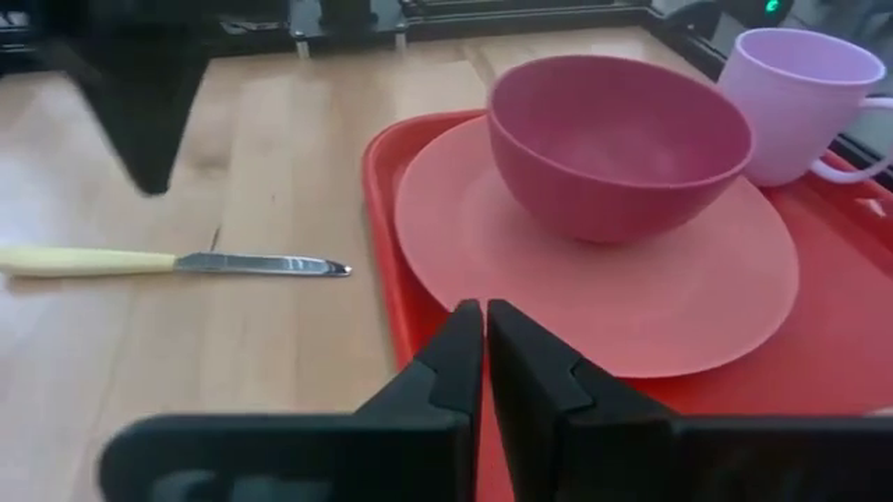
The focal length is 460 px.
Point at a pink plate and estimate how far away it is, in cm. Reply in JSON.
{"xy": [670, 314], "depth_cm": 25.7}
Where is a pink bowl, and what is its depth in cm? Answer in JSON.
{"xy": [614, 140], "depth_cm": 31.5}
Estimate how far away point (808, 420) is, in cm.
3.6
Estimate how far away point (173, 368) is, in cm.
23.5
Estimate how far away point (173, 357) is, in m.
0.239
